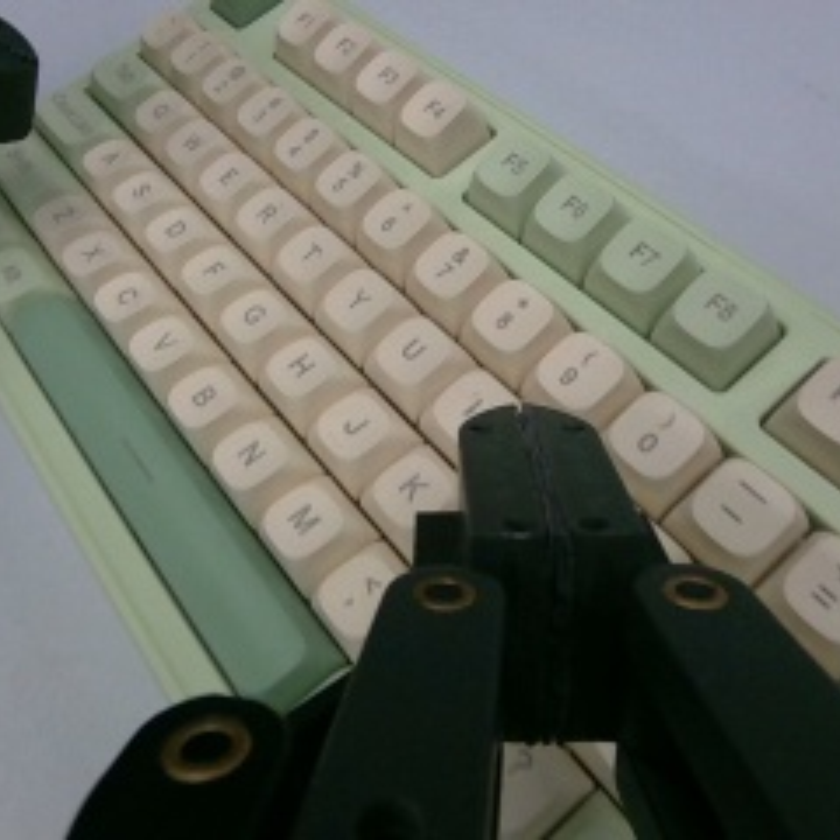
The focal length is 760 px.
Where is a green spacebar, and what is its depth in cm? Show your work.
Pixel: (278, 656)
Opposite edges: (130, 525), (203, 472)
Apparent size = sqrt((203 - 130)^2 + (525 - 472)^2) = 90 px
Physical size: about 1.7 cm
Depth = focal length * physical size / apparent size = 760 * 1.7 / 90 = 14.4 cm
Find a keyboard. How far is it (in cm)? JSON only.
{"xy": [288, 257], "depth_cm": 17.7}
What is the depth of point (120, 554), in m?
0.147
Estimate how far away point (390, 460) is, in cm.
14.7
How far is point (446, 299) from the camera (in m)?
0.161
